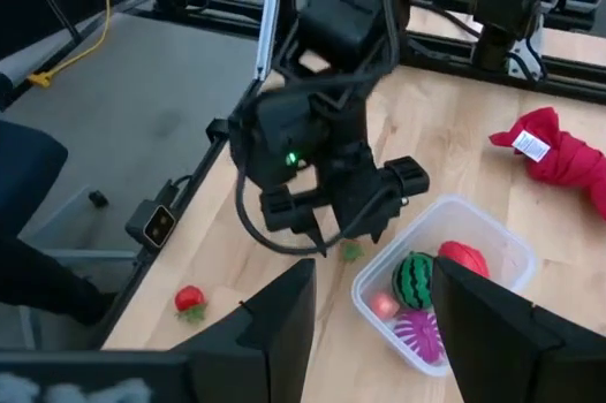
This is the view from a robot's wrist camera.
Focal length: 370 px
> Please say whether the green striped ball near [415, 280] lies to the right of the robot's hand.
Yes
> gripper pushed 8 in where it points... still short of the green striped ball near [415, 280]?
Yes
